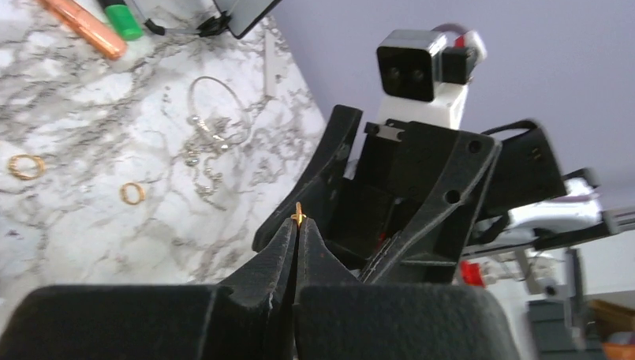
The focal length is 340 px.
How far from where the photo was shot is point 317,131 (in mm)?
716

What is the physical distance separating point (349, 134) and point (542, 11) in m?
0.561

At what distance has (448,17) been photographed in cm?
63.6

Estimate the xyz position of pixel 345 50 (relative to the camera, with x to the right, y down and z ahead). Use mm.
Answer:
(60, -271, 719)

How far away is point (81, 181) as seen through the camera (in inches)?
11.59

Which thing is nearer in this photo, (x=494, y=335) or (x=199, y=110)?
(x=494, y=335)

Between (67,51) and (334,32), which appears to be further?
(334,32)

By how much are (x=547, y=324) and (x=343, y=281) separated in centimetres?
283.2

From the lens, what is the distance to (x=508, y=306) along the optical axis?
8.318 feet

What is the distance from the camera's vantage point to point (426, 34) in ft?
0.744

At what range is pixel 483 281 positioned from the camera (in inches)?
55.52

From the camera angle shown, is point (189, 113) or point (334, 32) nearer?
point (189, 113)

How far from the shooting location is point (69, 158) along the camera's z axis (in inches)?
11.49

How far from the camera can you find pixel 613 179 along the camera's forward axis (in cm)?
67.5

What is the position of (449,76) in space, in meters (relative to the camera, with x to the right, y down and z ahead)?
(0.089, -0.070, 0.230)

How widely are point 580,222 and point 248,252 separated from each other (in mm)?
422

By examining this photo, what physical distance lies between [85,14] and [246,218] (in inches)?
11.07

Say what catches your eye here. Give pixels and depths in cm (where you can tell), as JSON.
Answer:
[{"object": "green marker", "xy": [121, 11], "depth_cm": 36.4}, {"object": "orange stick", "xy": [77, 22], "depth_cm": 32.4}, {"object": "small gold ring", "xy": [297, 216]}, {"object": "thin silvery chain", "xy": [215, 131]}]
